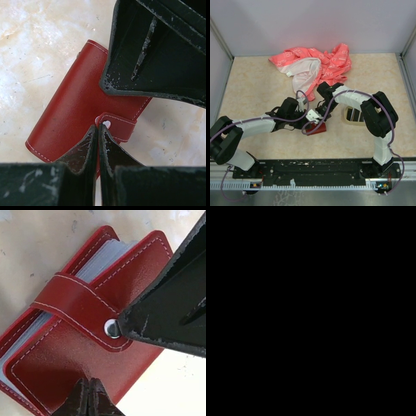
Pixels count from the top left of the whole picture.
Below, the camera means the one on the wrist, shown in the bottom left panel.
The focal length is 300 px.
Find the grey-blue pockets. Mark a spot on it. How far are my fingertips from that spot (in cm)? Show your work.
Where the fingertips would meet: at (87, 385), depth: about 14.9 cm
Grey-blue pockets: at (66, 329), depth: about 13.6 cm
Ahead = object depth - fingertip depth = 13.6 - 14.9 = -1.3 cm
Right of the fingertips: about -1.0 cm
Down from the fingertips: about -2.7 cm
Total distance = sqrt(ahead^2 + right^2 + down^2) = sqrt((-1.3)^2 + (-1.0)^2 + (-2.7)^2) = 3.2 cm
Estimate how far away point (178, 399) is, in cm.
23.6
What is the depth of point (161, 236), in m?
0.151
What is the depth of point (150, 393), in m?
0.217
